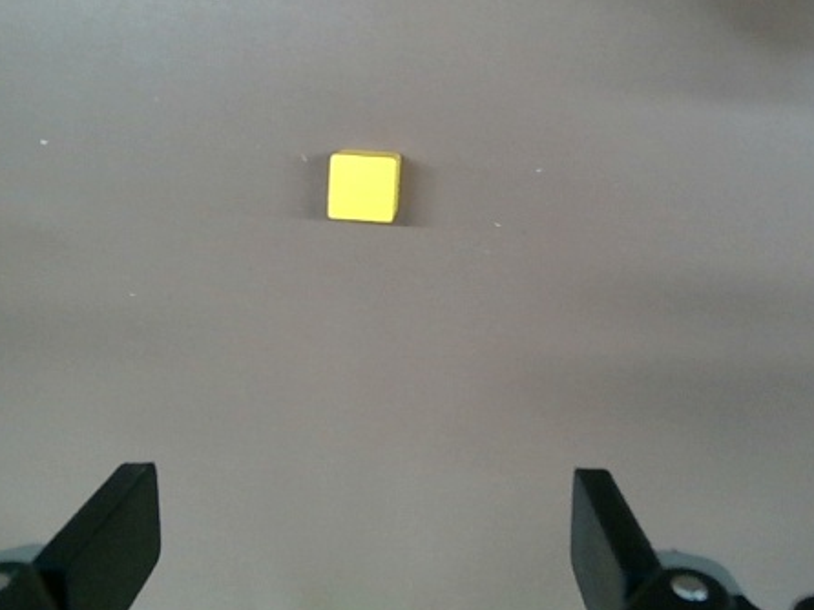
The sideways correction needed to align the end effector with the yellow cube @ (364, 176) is 27 millimeters left.
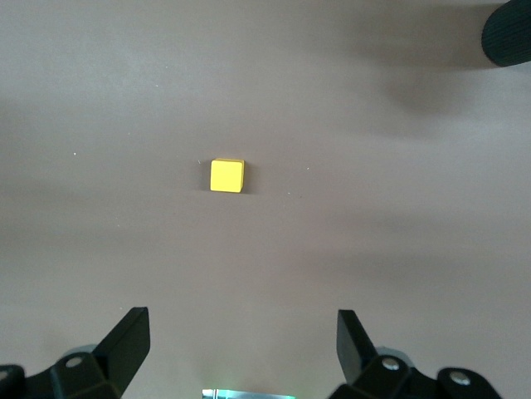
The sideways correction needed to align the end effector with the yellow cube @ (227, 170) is 50 millimeters left.
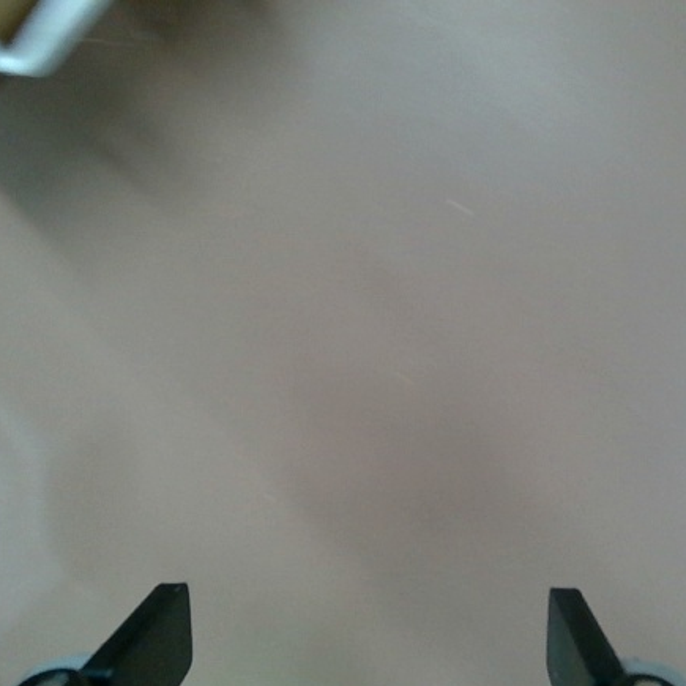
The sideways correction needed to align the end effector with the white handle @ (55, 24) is 194 millimeters left.
